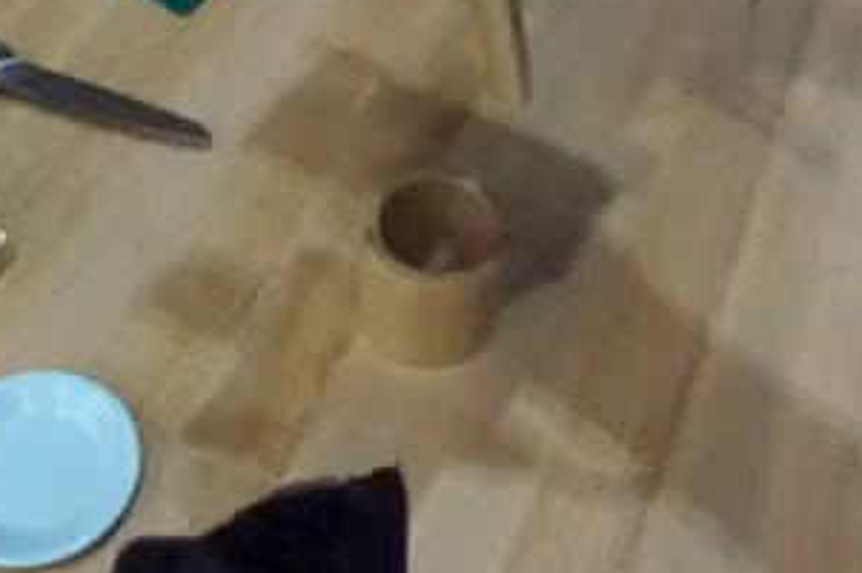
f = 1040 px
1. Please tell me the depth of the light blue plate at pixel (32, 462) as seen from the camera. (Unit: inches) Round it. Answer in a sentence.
From the lens, the light blue plate at pixel (32, 462) is about 15 in away.
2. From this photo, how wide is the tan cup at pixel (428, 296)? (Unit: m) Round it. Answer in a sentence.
To fit around the tan cup at pixel (428, 296), the fingers should spread 0.05 m.
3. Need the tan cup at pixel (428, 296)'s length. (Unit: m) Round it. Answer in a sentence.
The maximum extent of the tan cup at pixel (428, 296) is roughly 0.07 m.
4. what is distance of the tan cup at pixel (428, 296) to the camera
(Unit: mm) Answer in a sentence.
The z-distance from the camera to the tan cup at pixel (428, 296) is 380 mm.
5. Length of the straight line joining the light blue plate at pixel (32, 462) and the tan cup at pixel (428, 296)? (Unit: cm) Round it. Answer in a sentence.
The segment joining the light blue plate at pixel (32, 462) and the tan cup at pixel (428, 296) has a length of 16 cm.
